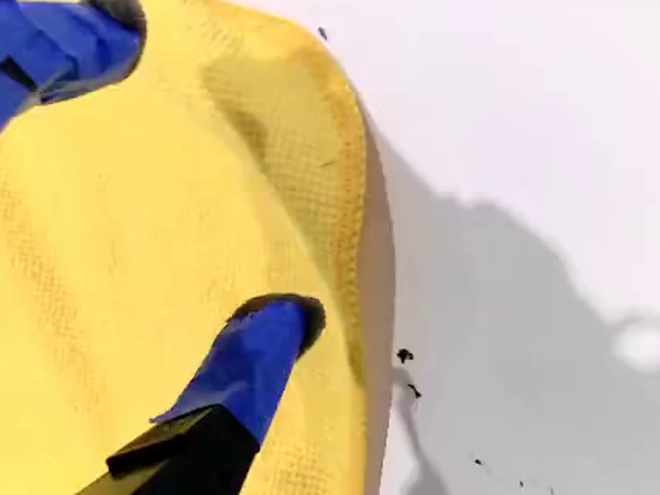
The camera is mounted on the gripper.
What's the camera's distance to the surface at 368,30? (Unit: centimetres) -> 15.8 cm
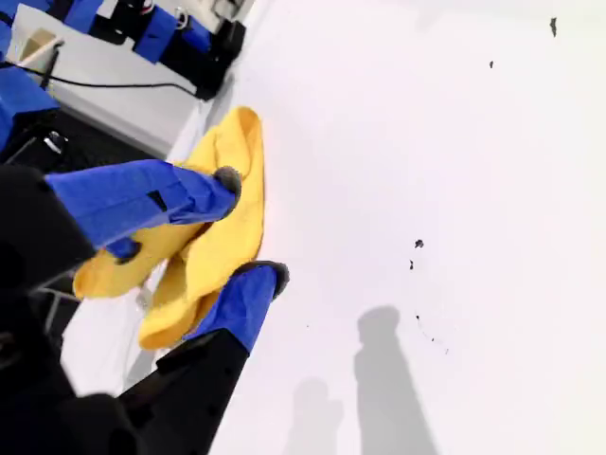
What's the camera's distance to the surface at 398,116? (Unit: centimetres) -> 20.4 cm
